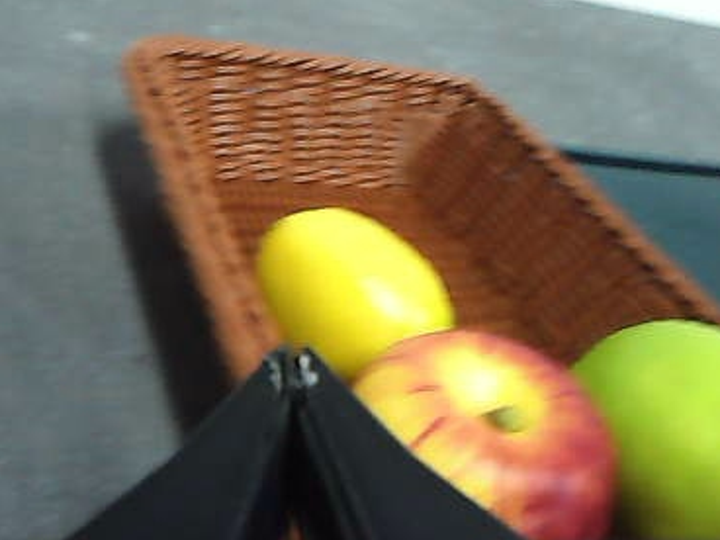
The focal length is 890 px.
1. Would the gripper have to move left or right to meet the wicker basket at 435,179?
Right
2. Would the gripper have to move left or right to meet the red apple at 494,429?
Right
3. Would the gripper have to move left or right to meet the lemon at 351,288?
Right
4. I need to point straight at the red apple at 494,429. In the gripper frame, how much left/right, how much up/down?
Right 47 millimetres, down 55 millimetres
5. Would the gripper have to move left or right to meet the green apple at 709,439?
Right
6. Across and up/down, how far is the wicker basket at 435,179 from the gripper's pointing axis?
Right 71 millimetres, down 77 millimetres
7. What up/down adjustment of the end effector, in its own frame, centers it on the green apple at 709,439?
Down 72 millimetres
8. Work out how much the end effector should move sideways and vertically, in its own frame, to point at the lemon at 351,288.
Right 17 millimetres, down 53 millimetres
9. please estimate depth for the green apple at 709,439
237 millimetres
